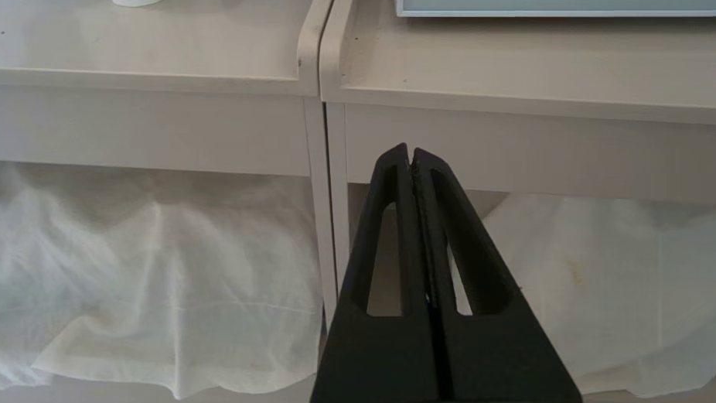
Of the spot at (633, 380) and the spot at (610, 209), which has the smaller depth?

The spot at (610, 209)

Of the spot at (632, 150) and the spot at (243, 1), which has the smaller depth?

The spot at (632, 150)

Of the spot at (503, 210) and the spot at (495, 18), which has the smaller depth?

The spot at (495, 18)

I'd like the distance from the camera to the spot at (62, 41). I need it in cm.

Roughly 42.2 cm

Give the 3D distance separating the spot at (610, 209) and the spot at (62, 41). I need it in cm.

Roughly 57.5 cm

Using depth, how far is the spot at (495, 18) from the spot at (243, 1) in cm?

Roughly 23.4 cm

